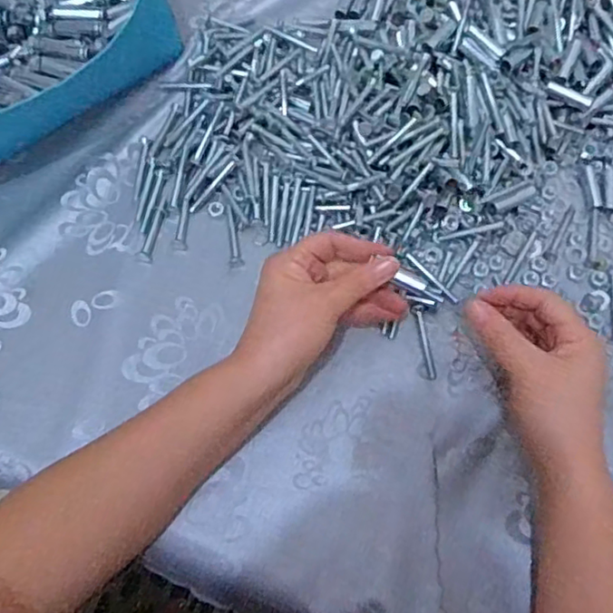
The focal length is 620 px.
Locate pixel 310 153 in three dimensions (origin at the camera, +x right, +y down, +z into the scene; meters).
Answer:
(0.003, -0.125, 0.506)

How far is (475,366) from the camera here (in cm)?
45.8

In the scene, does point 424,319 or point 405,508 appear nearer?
point 405,508

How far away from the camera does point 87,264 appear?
0.47 m

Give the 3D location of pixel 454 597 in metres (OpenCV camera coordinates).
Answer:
(0.095, 0.187, 0.398)

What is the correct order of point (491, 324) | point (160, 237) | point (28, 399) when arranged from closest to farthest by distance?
point (491, 324) → point (28, 399) → point (160, 237)

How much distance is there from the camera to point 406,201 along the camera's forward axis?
1.610 feet

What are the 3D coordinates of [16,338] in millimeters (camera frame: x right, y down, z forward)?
(-211, 23, 449)

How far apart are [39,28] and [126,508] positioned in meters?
0.40

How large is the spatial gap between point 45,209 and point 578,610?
45.7 cm

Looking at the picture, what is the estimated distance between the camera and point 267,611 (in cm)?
42.5

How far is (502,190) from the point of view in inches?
19.68

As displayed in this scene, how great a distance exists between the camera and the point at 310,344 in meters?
0.39

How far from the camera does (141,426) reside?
1.217 feet

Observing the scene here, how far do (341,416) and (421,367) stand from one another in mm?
70

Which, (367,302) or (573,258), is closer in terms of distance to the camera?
(367,302)

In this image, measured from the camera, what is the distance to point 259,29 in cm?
55.6

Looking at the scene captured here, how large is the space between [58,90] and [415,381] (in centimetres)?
36.1

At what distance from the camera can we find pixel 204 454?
0.38 m

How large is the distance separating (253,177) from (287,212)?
4.1 centimetres

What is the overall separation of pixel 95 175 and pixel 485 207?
1.034 ft

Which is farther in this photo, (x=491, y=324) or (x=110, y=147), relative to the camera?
(x=110, y=147)

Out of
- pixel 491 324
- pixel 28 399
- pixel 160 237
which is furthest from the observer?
pixel 160 237
